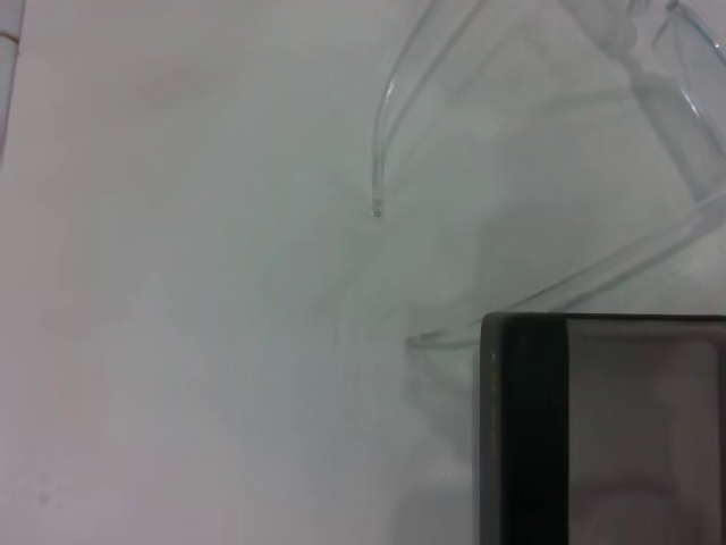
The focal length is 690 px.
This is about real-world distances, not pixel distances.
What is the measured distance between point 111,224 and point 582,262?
0.245 m

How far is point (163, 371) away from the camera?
342 millimetres

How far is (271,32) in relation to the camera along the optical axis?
1.158ft

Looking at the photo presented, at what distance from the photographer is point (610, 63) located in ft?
0.908

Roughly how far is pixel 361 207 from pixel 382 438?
10.2 centimetres

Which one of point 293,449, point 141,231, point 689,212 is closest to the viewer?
point 689,212

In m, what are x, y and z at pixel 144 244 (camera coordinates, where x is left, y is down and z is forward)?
(0.110, -0.016, 0.362)

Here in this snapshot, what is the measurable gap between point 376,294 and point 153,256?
0.128 meters

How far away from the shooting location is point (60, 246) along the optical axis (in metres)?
0.388

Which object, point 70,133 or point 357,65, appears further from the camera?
point 70,133

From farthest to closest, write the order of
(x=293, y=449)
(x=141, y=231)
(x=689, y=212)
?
(x=141, y=231)
(x=293, y=449)
(x=689, y=212)

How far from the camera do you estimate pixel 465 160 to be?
29.5cm

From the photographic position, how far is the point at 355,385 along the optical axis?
29.7 centimetres

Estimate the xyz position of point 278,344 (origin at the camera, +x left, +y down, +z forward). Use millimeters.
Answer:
(35, 32, 317)

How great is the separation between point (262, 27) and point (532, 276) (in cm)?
19.2

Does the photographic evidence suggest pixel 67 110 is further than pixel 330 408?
Yes

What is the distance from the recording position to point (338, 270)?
31.1 cm

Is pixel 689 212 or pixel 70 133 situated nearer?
pixel 689 212

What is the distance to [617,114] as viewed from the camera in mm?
272

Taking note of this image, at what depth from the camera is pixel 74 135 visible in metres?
0.400

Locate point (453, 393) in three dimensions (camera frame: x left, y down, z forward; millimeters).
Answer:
(-39, 48, 279)

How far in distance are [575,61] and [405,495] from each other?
0.620 feet

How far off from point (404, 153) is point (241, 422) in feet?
0.470
